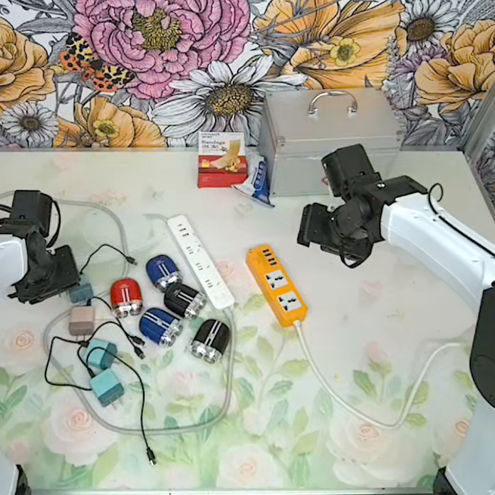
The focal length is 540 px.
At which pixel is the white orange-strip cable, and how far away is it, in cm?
(302, 342), 93.5 cm
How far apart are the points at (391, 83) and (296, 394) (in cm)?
66.5
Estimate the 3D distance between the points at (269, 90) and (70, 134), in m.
0.462
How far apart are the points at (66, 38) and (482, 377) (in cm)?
89.1
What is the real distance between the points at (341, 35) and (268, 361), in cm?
63.1
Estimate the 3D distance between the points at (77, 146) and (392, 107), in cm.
71.8
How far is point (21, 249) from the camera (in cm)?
67.9
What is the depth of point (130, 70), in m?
1.113
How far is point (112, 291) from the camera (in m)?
0.988
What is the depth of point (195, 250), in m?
1.037
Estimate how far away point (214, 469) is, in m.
0.813
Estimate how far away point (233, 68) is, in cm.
110.8
